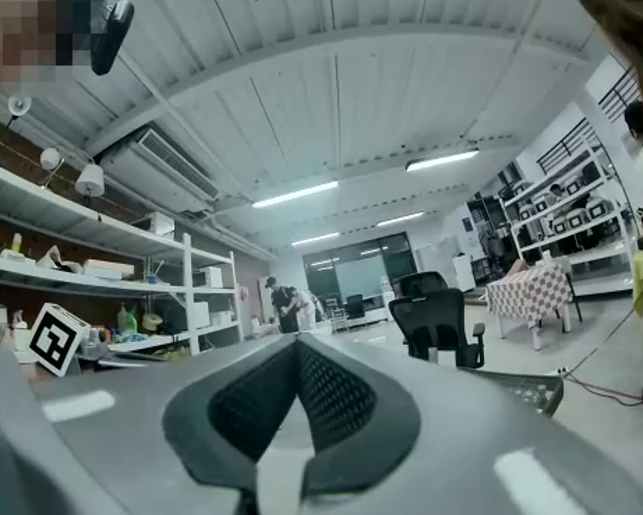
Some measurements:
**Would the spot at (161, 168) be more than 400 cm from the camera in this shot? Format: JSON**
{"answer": false}

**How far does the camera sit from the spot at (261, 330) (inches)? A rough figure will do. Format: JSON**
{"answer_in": 167}

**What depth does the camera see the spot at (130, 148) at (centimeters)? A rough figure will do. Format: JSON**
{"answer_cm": 123}

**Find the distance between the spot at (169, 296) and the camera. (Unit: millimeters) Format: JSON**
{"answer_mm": 1958}

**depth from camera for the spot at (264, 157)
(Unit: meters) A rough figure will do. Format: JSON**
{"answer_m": 2.34}

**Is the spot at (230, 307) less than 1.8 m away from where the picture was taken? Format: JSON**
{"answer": false}

